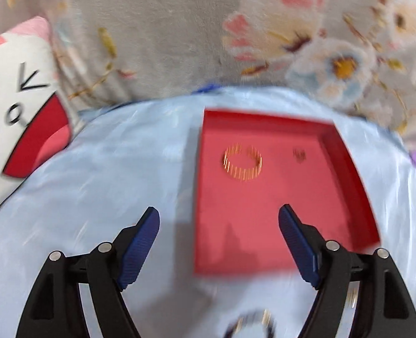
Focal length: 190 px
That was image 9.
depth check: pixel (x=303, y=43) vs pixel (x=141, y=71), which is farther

pixel (x=141, y=71)

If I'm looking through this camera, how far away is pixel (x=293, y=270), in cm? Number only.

19.7

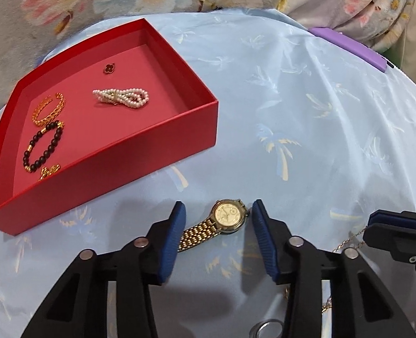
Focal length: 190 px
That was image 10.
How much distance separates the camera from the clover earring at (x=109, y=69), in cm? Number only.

21.8

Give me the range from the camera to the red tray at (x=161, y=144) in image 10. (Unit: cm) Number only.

12.6

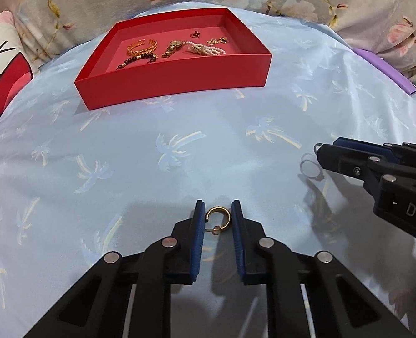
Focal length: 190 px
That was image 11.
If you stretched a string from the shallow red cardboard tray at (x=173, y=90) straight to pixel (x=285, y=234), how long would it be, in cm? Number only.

19.2

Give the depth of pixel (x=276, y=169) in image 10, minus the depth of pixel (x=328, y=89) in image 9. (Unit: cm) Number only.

-19.3

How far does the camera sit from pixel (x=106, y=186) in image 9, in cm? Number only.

26.4

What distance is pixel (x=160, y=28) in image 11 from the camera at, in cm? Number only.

32.1

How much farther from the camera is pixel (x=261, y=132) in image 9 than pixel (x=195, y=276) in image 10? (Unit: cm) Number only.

22.2

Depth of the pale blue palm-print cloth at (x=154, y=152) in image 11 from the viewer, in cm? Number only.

16.4

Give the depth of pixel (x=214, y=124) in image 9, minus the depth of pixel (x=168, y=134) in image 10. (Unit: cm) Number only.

19.5

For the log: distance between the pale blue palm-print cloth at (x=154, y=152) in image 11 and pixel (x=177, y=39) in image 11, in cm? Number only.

27.1

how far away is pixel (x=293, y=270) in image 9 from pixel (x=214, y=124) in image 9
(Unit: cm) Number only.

25.2

